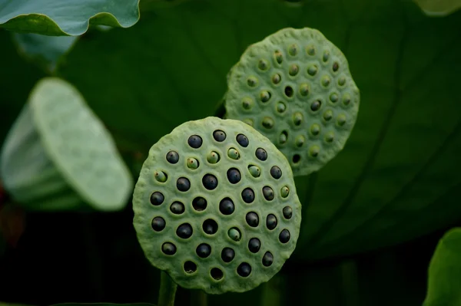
Prompt: Any idea how wide the large lotus seed pod at x=216, y=206 is? No need to be exact. Tell me briefly.
Response: The large lotus seed pod at x=216, y=206: about 11 cm.

Prompt: I'd like the distance from the camera to the large lotus seed pod at x=216, y=206. No need to be exact. Answer in a sentence.
Response: I'd say 60 cm.

